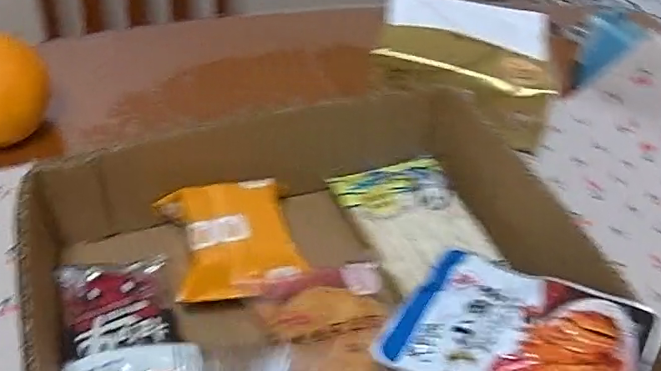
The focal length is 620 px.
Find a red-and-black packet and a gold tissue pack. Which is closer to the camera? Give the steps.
Red-and-black packet: at (115, 312), depth ≈ 28.0 cm
Gold tissue pack: at (470, 63), depth ≈ 39.7 cm
Compare the depths: 28.0 < 39.7
Answer: red-and-black packet
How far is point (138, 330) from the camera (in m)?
0.274
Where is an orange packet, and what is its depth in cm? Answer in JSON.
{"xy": [232, 251], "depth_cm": 30.0}
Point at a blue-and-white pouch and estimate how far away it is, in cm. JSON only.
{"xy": [519, 337], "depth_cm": 24.2}
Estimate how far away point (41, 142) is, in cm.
41.9
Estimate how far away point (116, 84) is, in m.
0.469
